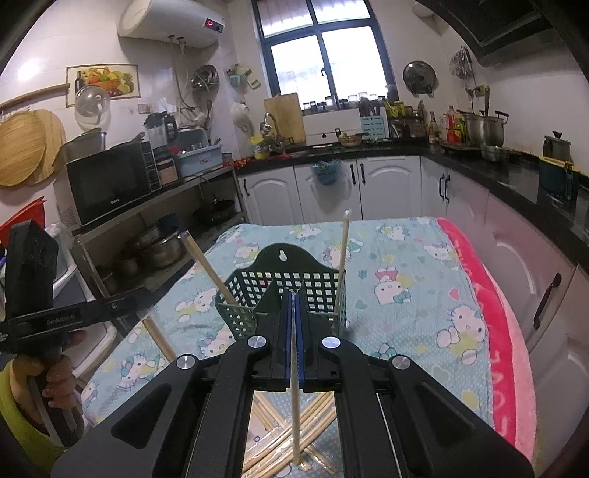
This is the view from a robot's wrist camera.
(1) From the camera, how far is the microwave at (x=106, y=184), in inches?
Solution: 26
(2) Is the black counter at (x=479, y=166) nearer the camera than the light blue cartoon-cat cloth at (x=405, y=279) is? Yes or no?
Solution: No
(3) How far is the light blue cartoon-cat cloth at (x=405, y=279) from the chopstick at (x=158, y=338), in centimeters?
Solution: 43
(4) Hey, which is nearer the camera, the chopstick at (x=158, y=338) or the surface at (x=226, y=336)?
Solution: chopstick at (x=158, y=338)
